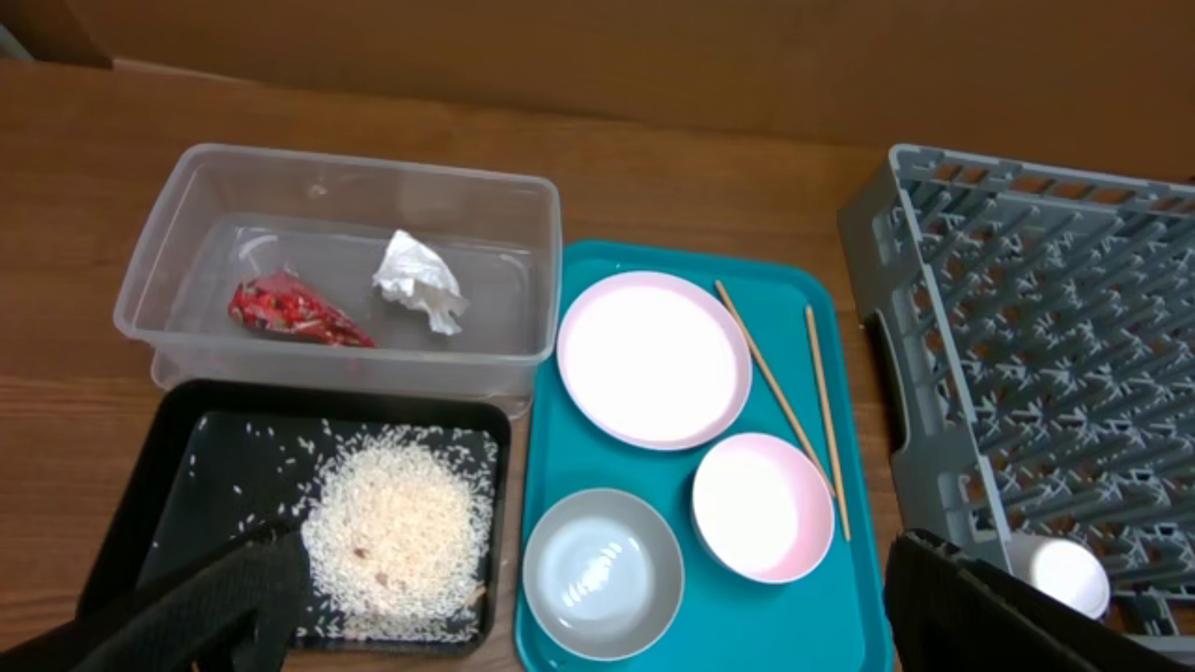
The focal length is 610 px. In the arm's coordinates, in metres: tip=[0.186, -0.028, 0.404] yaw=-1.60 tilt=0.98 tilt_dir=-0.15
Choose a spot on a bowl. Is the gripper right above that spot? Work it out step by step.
Bowl: at (604, 566)
Going straight down, the gripper lands at: (494, 651)
Gap right in the image: about 0.081 m
Gap up in the image: about 0.061 m
Image right, in the arm's axes = (cos(yaw), sin(yaw)) = (cos(-1.60), sin(-1.60)) = (-0.029, -1.000)
Image up, in the arm's axes = (-sin(yaw), cos(yaw)) = (1.000, -0.029)
Move = gap right * image right + gap up * image up = 0.081 * (-0.029, -1.000) + 0.061 * (1.000, -0.029) = (0.059, -0.083) m
New position = tip + move = (0.186, -0.028) + (0.059, -0.083) = (0.245, -0.111) m
Distance to move = sqrt(0.059^2 + (-0.083)^2) = 0.102 m
Lined up (within 0.02 m)? 0.102 >= 0.02, so no
